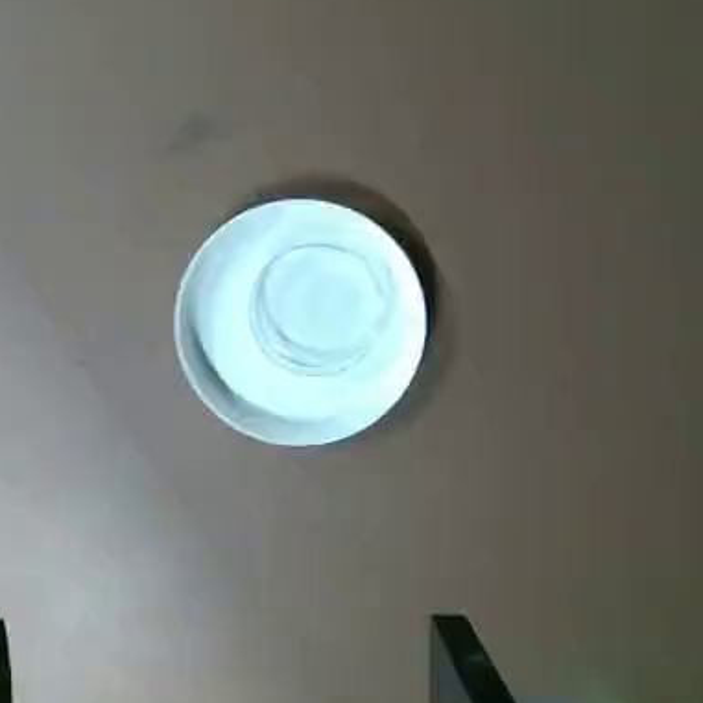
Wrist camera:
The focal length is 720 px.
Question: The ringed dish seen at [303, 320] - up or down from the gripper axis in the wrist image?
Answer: Up.

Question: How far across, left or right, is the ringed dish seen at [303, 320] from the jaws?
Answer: 36 mm to the right.

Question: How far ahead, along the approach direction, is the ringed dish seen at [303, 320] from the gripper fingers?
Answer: 393 mm.

